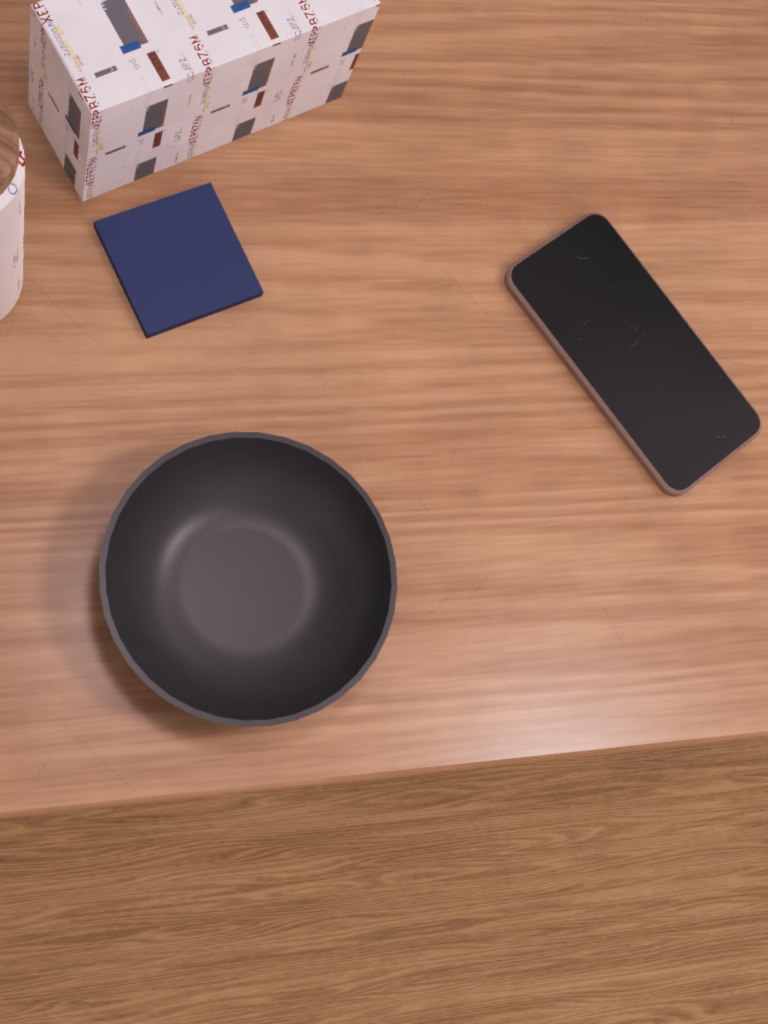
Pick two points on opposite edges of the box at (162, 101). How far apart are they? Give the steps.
Physical size ≈ 16.5 cm
Edge pixels: (28, 101), (332, 101)
Size in pixels = 332 - 28 = 304 px
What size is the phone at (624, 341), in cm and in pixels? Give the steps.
Physical size ≈ 15.9 cm
Edge pixels: (547, 240), (719, 465)
Size in pixels = √((719 - 547)² + (465 - 240)²) = 283 px
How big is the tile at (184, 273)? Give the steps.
Physical size ≈ 6.8 cm
Edge pixels: (151, 202), (205, 316)
Size in pixels = √((205 - 151)² + (316 - 202)²) = 126 px
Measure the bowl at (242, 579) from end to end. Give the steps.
Physical size ≈ 14.4 cm
Edge pixels: (99, 579), (396, 579)
Size in pixels = 396 - 99 = 297 px
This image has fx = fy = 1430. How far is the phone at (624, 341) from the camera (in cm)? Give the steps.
Distance = focal length × physical size / size in pixels = 1430 × 15.9 / 283 = 80.3 cm
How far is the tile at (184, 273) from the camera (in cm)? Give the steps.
Distance = focal length × physical size / size in pixels = 1430 × 6.8 / 126 = 77.2 cm
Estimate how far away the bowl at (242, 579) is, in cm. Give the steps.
Distance = focal length × physical size / size in pixels = 1430 × 14.4 / 297 = 69.3 cm
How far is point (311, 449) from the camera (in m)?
0.71
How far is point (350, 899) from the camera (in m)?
1.34
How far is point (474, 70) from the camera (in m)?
0.83
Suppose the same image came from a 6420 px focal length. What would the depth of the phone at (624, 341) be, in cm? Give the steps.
Distance = focal length × physical size / size in pixels = 6420 × 15.9 / 283 = 360.7 cm
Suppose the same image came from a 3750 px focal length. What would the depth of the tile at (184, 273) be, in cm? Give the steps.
Distance = focal length × physical size / size in pixels = 3750 × 6.8 / 126 = 202.4 cm
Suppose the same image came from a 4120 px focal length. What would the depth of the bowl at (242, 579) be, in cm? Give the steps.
Distance = focal length × physical size / size in pixels = 4120 × 14.4 / 297 = 199.8 cm
